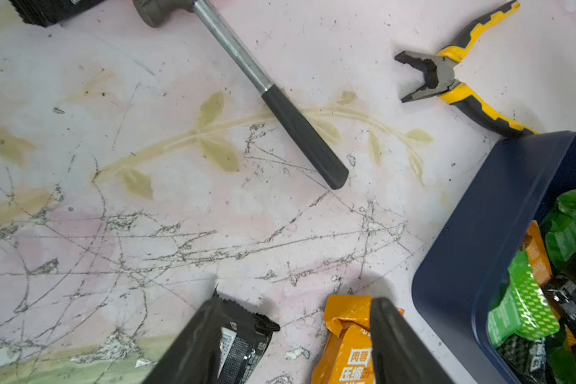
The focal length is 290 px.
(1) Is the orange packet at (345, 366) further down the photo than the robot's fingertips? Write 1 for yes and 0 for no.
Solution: 1.
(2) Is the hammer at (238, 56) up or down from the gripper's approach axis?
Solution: Up.
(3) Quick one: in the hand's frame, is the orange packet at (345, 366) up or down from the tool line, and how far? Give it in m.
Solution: Down 0.106m.
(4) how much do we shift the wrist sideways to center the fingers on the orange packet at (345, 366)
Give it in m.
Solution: Right 0.031m.
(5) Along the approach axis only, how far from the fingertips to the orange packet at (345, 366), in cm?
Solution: ~4.3cm.
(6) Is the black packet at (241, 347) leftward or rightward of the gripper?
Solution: Left.
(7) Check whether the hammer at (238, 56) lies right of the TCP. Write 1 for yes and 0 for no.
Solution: 0
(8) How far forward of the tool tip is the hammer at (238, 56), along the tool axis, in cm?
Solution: ~12.9cm.
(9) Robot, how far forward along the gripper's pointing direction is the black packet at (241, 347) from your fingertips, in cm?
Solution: ~3.5cm.
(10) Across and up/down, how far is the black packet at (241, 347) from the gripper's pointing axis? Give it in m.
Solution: Left 0.030m and down 0.075m.
